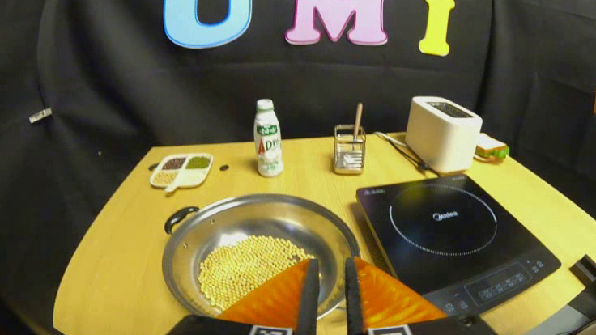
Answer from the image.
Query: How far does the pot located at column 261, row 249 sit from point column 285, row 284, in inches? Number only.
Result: 12.5
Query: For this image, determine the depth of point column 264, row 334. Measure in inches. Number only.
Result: 2.8
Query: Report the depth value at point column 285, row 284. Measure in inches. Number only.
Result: 4.7
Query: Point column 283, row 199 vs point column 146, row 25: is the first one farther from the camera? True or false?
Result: False.
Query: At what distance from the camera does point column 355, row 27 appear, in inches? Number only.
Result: 29.0
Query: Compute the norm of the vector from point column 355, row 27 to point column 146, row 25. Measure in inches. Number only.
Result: 27.7
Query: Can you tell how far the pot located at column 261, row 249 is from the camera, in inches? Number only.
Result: 16.4
